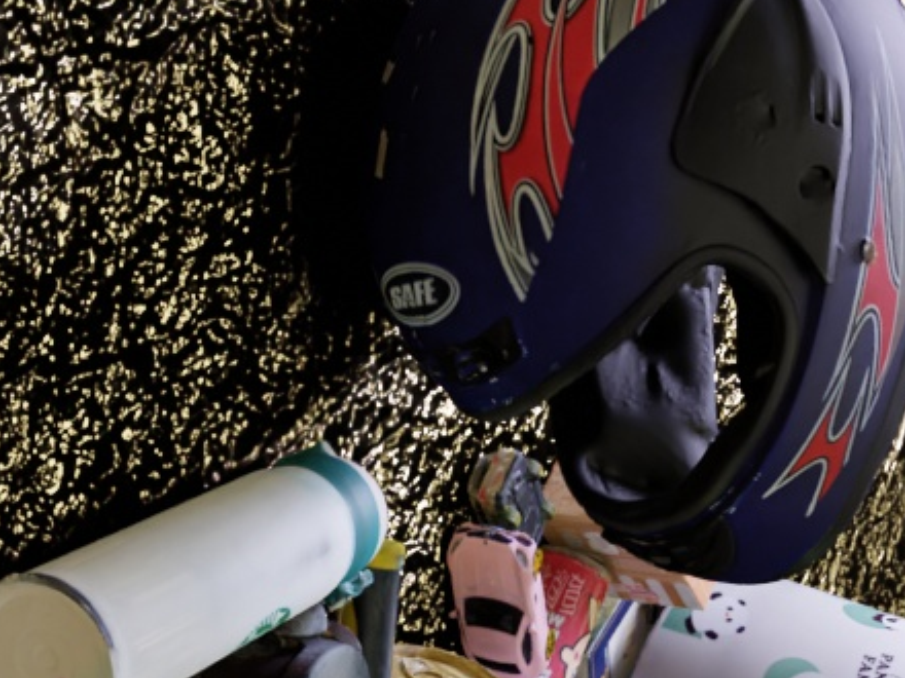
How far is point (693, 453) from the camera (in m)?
1.31
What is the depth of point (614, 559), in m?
1.17
